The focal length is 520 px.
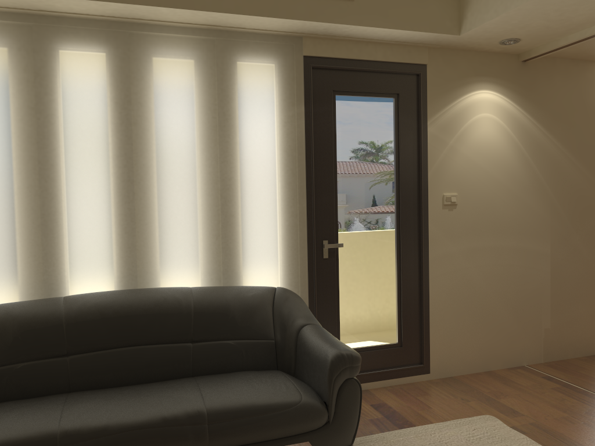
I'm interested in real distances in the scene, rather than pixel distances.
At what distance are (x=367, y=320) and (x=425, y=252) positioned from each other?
2.30 ft

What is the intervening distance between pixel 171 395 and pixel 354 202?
76.9 inches

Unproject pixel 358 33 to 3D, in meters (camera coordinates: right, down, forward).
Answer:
(0.42, -1.33, 3.60)

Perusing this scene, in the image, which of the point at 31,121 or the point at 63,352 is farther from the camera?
the point at 31,121

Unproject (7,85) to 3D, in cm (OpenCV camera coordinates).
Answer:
(-171, -82, 305)

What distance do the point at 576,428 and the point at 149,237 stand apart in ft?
9.60

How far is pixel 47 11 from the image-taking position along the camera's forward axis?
3063mm

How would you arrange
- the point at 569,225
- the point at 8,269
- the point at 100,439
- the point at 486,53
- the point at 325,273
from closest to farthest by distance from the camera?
the point at 100,439
the point at 8,269
the point at 325,273
the point at 486,53
the point at 569,225

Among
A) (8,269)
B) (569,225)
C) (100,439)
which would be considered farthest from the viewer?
(569,225)

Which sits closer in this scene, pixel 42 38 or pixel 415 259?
pixel 42 38

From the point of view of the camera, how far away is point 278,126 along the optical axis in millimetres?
3587

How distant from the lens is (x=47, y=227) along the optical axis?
3.14 m

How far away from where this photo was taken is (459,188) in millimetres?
4103

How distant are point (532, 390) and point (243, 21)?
131 inches

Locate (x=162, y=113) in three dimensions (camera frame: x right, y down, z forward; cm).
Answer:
(-88, -71, 334)

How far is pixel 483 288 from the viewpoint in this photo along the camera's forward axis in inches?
166

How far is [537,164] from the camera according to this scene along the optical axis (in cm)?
434

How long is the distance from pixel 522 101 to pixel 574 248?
137 centimetres

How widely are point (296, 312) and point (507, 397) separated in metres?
1.70

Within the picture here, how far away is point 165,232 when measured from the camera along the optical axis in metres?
3.37

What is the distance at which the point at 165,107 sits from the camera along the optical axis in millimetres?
3343

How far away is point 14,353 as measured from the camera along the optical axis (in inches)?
107

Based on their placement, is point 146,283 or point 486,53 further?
point 486,53
